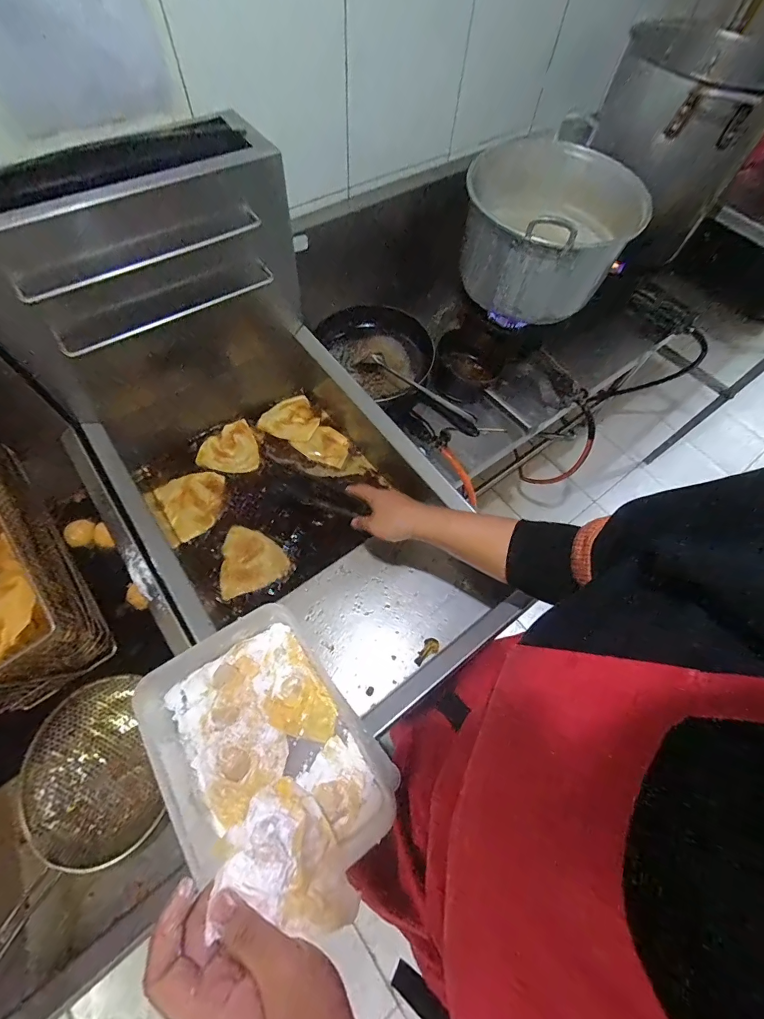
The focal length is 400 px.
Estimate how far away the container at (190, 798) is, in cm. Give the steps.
Opposite edges: (208, 636), (349, 866)
Physical size ~ 27.0 cm
Size in the image = sqrt((349 - 208)**2 + (866 - 636)**2) = 270 px
Distance from the camera = focal length * physical size / size in the image = 400 * 27.0 / 270 = 40.0 cm
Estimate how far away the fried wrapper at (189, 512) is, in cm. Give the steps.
Opposite edges: (151, 496), (226, 496)
Physical size ~ 13.1 cm
Size in the image = 226 - 151 = 75 px
Distance from the camera = focal length * physical size / size in the image = 400 * 13.1 / 75 = 69.9 cm
